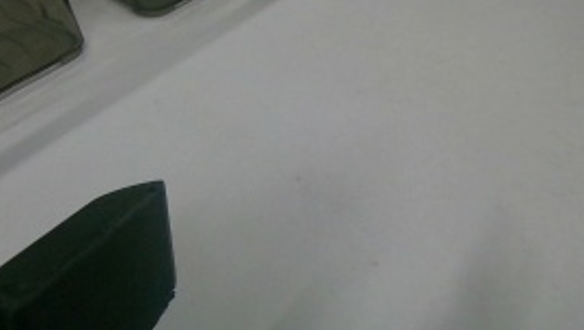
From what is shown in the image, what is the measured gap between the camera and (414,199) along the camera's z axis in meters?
0.160

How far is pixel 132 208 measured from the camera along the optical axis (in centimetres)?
7.5

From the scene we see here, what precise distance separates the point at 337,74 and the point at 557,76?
104 millimetres

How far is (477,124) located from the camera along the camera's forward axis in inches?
7.24

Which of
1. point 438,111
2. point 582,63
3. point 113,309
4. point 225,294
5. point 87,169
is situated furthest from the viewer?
point 582,63

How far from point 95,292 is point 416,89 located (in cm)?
16.0

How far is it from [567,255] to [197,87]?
151mm

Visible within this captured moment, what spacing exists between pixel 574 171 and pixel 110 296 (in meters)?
0.169

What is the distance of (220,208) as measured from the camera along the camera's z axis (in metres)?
0.158

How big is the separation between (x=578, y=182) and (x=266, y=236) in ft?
0.391

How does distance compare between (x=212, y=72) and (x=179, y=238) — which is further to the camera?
(x=212, y=72)

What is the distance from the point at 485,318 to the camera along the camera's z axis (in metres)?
0.134

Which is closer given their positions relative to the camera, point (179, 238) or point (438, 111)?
point (179, 238)

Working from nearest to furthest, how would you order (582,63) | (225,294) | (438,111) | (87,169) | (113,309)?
(113,309) → (225,294) → (87,169) → (438,111) → (582,63)

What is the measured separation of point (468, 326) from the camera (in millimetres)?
132

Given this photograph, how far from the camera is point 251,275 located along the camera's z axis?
0.469 feet

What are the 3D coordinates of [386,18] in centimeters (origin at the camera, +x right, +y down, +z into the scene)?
(4.7, -7.2, 22.7)

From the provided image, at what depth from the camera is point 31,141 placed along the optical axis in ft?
0.571

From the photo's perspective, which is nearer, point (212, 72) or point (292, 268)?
point (292, 268)

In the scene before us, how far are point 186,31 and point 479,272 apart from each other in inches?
6.26

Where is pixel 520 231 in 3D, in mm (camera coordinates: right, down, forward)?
(79, 23, 152)

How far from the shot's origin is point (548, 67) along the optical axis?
0.682 feet

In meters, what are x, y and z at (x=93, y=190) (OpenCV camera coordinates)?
(-0.063, 0.008, 0.161)
